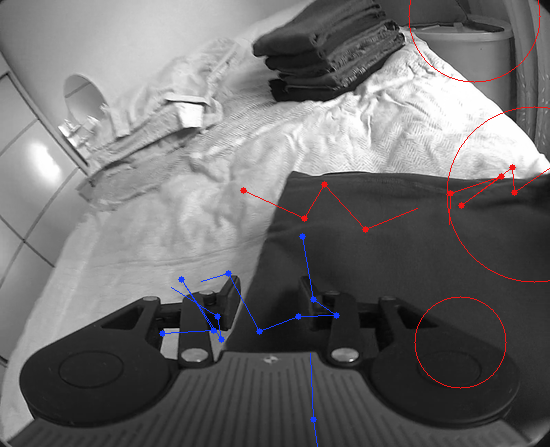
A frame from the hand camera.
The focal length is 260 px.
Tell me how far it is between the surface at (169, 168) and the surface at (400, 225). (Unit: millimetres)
640 millimetres
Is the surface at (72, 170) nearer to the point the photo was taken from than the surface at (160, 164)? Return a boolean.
false
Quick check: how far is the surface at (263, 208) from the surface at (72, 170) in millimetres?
2158 millimetres
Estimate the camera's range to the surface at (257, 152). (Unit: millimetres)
442 millimetres
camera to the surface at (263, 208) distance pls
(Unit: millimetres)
336 millimetres
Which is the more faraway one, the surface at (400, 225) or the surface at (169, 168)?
the surface at (169, 168)
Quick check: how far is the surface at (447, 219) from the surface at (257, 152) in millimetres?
352 millimetres
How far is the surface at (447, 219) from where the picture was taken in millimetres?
146 millimetres
